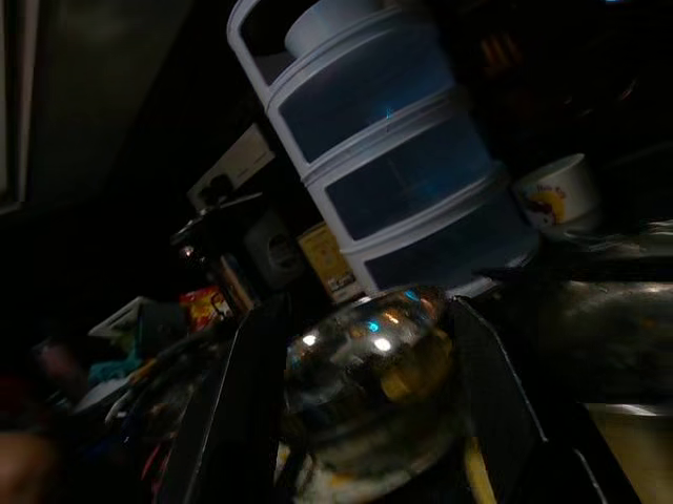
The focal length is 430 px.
1. Please compute the straight-line distance between the surface at (x=522, y=197) and the surface at (x=7, y=149). I need it in inches.
42.6
2. The surface at (x=484, y=418) — depth? I need it in inches.
3.4
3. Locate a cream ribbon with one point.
Not visible.
4. distance the steel bowl near (x=373, y=389) and the surface at (x=429, y=318)
I need it in inches.
2.5
